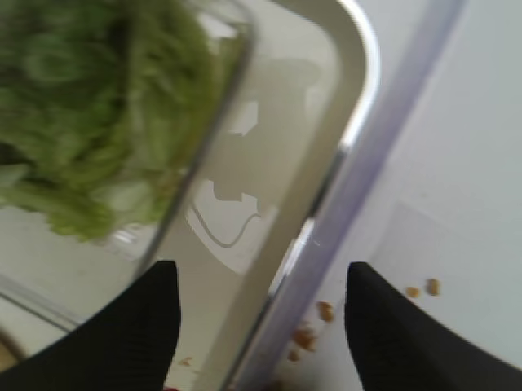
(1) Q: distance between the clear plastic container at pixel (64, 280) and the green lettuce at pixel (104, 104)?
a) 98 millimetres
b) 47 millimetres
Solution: a) 98 millimetres
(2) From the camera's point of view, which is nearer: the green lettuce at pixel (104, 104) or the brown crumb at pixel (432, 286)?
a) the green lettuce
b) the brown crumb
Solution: a) the green lettuce
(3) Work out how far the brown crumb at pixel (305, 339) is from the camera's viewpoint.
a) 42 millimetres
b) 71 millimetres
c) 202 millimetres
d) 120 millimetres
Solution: c) 202 millimetres
